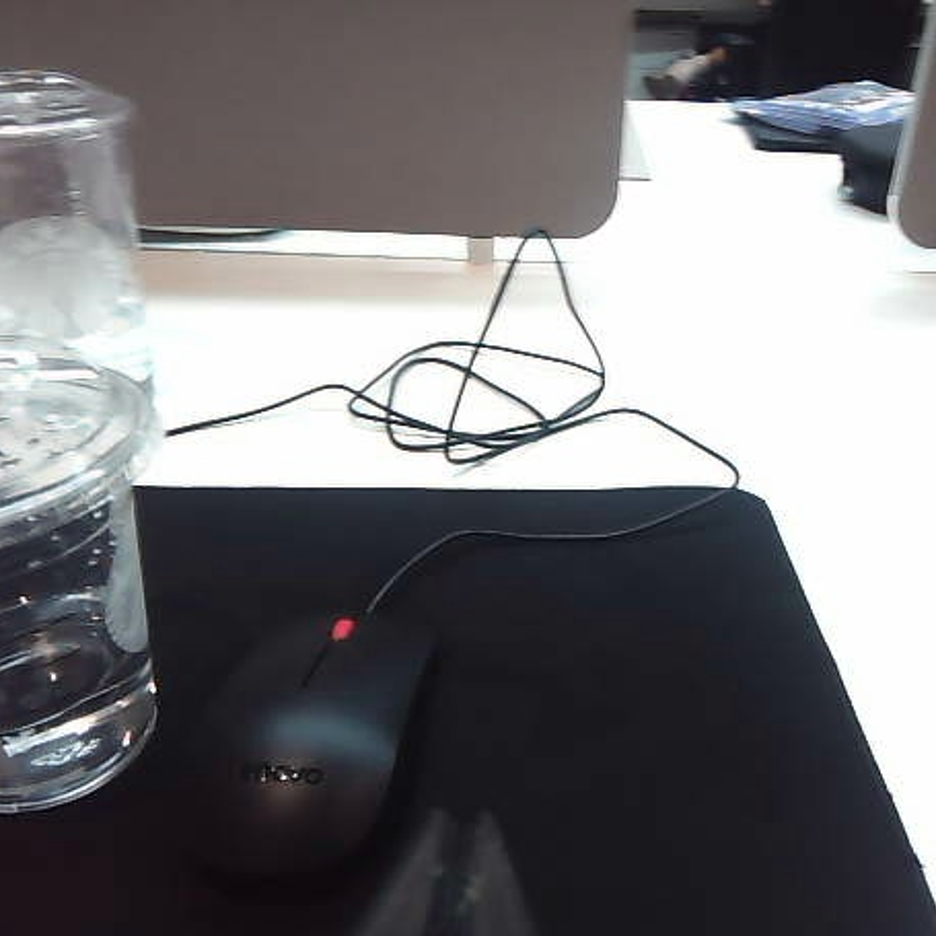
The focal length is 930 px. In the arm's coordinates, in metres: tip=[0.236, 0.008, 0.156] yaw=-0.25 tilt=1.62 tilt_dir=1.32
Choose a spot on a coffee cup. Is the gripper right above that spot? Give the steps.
Coffee cup: pixel (9, 577)
Going straight down, the gripper lands: below the picture
Error right in the picture: about -0.121 m
Error up in the picture: about 0.118 m
Picture right, in the arm's axes = (cos(yaw), sin(yaw)) = (cos(-0.25), sin(-0.25)) = (0.969, -0.247)
Picture up, in the arm's axes = (-sin(yaw), cos(yaw)) = (0.247, 0.969)
Move = error right * picture right + error up * picture up = -0.121 * (0.969, -0.247) + 0.118 * (0.247, 0.969) = (-0.088, 0.144) m
Goal = tip + move = (0.236, 0.008) + (-0.088, 0.144) = (0.148, 0.152) m
Distance to move = sqrt((-0.088)^2 + 0.144^2) = 0.169 m
Lined up (within 0.02 m)? 0.169 >= 0.02, so no
